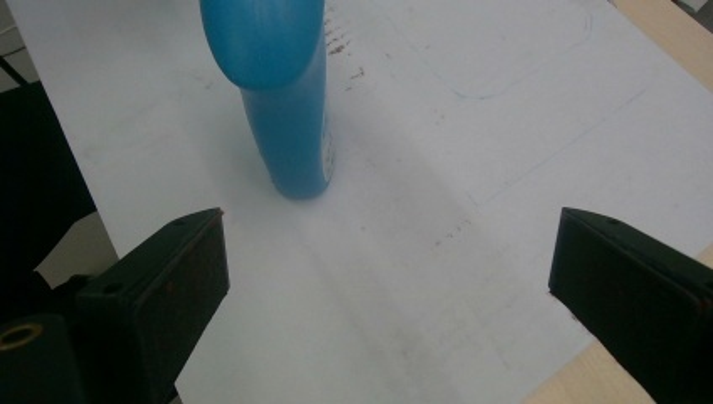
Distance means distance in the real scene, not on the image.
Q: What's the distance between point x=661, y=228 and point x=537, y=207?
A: 9.4 centimeters
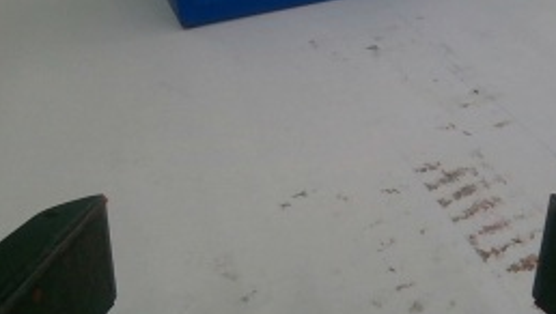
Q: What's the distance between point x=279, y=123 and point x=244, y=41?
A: 11.5 centimeters
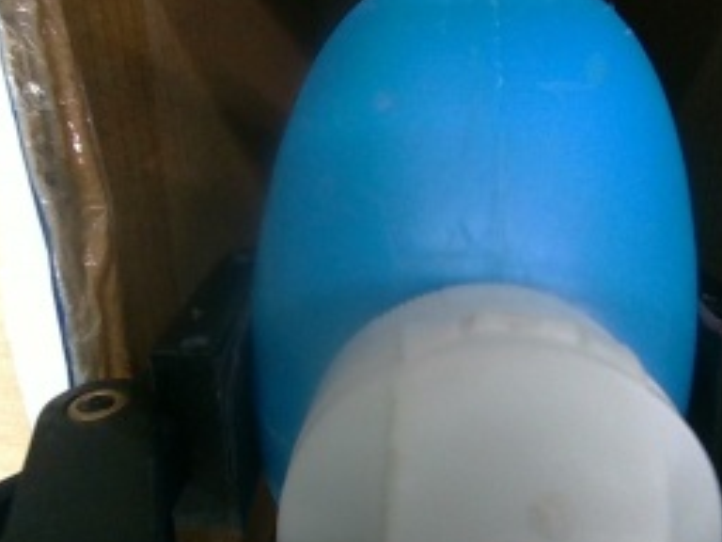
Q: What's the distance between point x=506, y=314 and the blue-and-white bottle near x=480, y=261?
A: 0.9 centimeters
